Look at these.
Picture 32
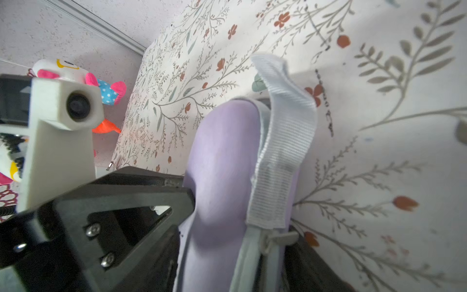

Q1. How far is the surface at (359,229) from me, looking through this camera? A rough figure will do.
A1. 0.08 meters

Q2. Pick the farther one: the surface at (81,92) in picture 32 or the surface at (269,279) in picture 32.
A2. the surface at (81,92) in picture 32

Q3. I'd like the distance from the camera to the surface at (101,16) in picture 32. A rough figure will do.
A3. 0.53 meters

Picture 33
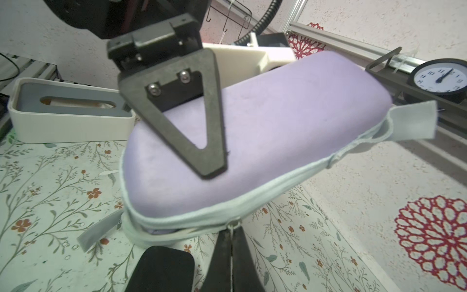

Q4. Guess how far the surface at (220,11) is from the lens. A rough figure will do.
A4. 0.56 meters

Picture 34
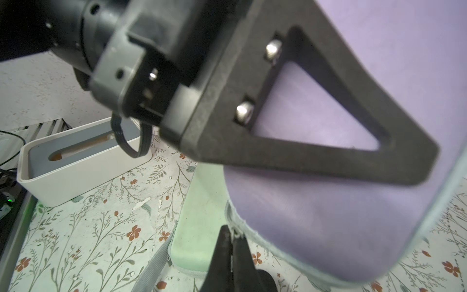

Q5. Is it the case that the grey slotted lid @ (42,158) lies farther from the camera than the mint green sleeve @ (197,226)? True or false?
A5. true

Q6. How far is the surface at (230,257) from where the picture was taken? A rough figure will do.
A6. 0.07 meters

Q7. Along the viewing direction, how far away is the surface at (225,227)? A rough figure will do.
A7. 0.09 meters

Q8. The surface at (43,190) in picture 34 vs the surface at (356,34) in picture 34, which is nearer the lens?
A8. the surface at (356,34) in picture 34

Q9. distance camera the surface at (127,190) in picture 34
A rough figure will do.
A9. 0.30 meters

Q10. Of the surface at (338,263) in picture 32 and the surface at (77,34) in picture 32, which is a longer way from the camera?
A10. the surface at (77,34) in picture 32

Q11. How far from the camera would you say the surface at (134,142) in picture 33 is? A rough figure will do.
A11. 0.10 meters

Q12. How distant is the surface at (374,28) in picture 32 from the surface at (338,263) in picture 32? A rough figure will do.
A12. 0.12 meters

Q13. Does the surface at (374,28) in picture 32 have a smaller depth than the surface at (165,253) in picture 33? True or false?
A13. true

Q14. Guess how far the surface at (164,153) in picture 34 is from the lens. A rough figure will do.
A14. 0.37 meters

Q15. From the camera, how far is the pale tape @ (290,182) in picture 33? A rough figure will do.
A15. 0.10 meters

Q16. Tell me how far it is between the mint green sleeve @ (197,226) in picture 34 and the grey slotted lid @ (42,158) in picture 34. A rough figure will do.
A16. 0.31 meters

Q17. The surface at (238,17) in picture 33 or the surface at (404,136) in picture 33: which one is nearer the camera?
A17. the surface at (404,136) in picture 33

